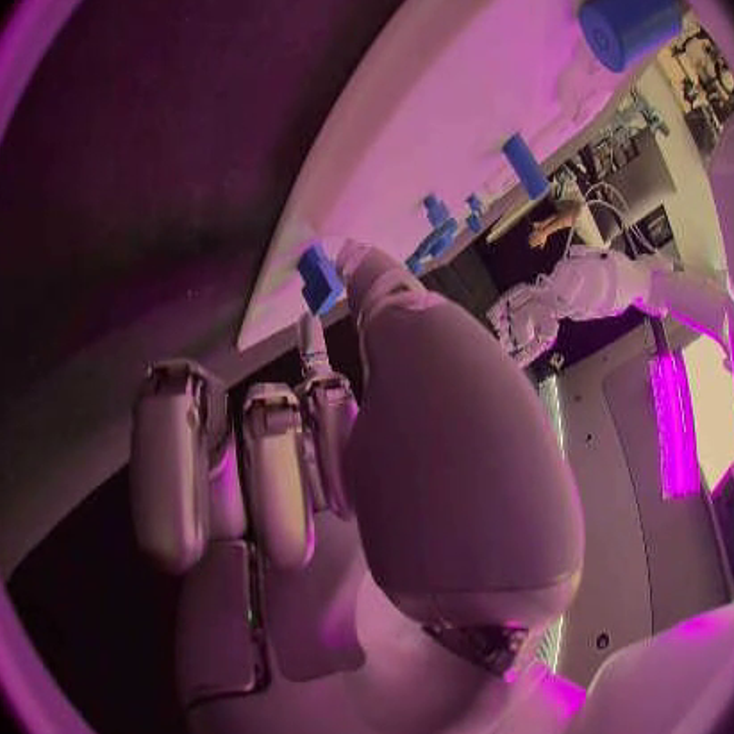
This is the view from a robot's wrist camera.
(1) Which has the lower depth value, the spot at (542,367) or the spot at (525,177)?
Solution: spot at (525,177)
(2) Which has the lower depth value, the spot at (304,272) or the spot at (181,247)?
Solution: spot at (181,247)
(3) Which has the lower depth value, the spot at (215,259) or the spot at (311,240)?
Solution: spot at (215,259)
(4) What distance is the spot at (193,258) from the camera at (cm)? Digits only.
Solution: 8.0
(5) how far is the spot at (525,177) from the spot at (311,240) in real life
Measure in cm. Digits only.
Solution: 13.9
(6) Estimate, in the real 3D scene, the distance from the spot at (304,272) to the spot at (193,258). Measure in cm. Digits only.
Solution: 6.3
